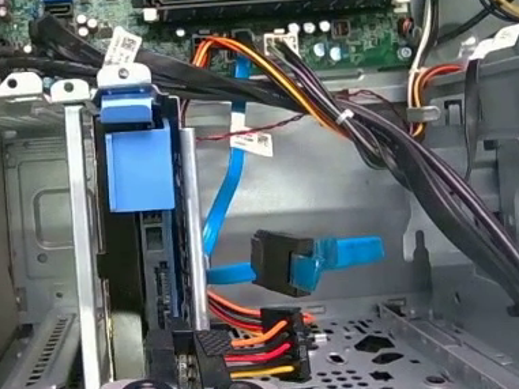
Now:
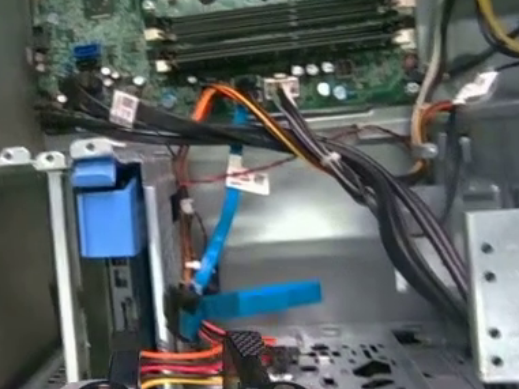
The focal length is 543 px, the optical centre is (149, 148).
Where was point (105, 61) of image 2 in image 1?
[78, 9]
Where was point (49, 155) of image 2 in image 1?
[68, 83]
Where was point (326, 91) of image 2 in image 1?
[321, 52]
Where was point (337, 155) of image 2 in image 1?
[351, 113]
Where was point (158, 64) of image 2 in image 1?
[145, 12]
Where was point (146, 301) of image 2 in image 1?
[183, 267]
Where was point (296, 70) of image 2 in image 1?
[292, 27]
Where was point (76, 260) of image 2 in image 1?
[98, 216]
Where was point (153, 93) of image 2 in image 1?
hidden
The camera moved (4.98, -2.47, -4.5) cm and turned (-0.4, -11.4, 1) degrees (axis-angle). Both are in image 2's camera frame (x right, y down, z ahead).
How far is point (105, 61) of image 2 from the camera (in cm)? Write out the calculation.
Same point in image 1: (78, 9)
Lens distortion: small
Corrected for the turn = (78, 9) rotated by (0.4, 11.4, -1) degrees = (184, 6)
Shift in x = 184 - 105 = 79 px
Pixels from centre = 184 - 149 = 35 px
Depth = (focal length · move right - pixels from centre · move ahead) / shift = (543 · 4.98 - 35 · (-4.5)) / 79 = (2704.14 - (-157.5)) / 79 = 2861.64 / 79 = 36.2 cm
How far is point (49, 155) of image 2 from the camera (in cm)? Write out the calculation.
Same point in image 1: (68, 83)
Lens distortion: small
Corrected for the turn = (68, 83) rotated by (0.4, 11.4, -1) degrees = (175, 80)
Shift in x = 175 - 49 = 126 px
Pixels from centre = 175 - 149 = 26 px
Depth = (focal length · move right - pixels from centre · move ahead) / shift = (543 · 4.98 - 26 · (-4.5)) / 126 = (2704.14 - (-117)) / 126 = 2821.14 / 126 = 22.4 cm
